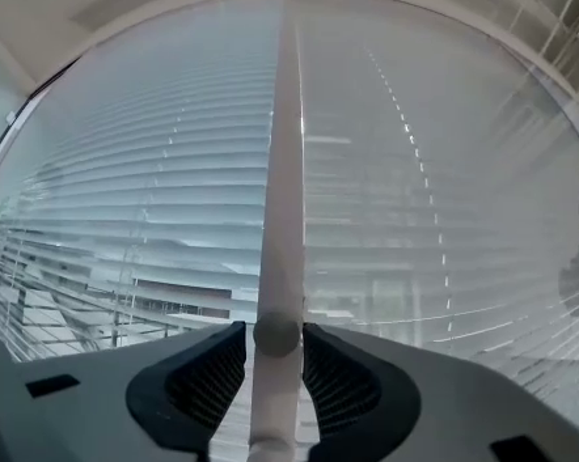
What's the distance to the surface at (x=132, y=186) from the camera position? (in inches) roughly 8.0 in
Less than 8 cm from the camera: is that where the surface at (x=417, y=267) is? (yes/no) no
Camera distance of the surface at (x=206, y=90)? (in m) roughly 0.257 m
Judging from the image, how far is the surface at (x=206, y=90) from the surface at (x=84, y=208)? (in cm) roughly 25.7 cm
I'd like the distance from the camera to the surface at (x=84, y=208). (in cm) roughly 19.0 cm
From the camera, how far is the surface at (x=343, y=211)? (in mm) roughly 190 mm
